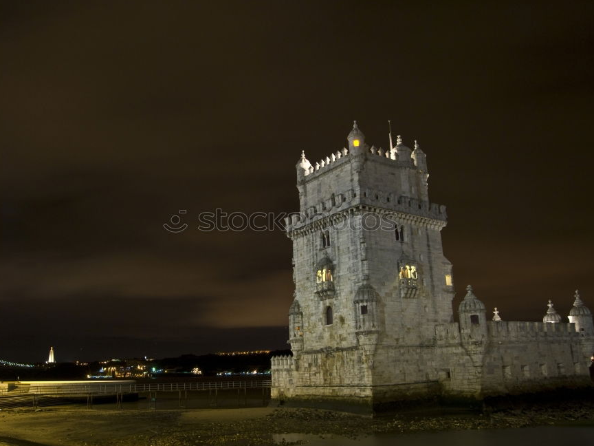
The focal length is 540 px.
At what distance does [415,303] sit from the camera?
39.2 metres

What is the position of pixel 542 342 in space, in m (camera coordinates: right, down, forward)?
(18.67, 9.09, 42.08)

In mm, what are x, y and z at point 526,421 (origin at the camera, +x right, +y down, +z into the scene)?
(13694, 11819, 32861)

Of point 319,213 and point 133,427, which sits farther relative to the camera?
point 319,213

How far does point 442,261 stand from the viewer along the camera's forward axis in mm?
41917

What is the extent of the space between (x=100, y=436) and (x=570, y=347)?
118 ft

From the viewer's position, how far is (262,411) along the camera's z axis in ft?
137

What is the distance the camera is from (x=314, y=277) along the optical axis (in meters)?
41.3

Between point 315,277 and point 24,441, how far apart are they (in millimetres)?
22026

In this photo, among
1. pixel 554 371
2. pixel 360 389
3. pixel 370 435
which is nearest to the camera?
pixel 370 435

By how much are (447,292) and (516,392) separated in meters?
8.22

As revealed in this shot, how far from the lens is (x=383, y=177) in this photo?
135 feet

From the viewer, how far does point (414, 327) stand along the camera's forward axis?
38.5 metres

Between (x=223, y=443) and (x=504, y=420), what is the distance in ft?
56.7

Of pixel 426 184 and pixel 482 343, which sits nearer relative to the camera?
pixel 482 343

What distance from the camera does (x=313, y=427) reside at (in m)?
32.5

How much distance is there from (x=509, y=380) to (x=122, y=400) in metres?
36.6

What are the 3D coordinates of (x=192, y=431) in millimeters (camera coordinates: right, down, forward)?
(-5995, 11891, 30950)

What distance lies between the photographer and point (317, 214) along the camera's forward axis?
41.4 metres

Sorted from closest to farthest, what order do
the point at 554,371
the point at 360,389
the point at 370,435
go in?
the point at 370,435 < the point at 360,389 < the point at 554,371

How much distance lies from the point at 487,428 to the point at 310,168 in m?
23.4

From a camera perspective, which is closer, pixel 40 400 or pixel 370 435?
pixel 370 435

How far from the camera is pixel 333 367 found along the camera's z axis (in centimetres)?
3837
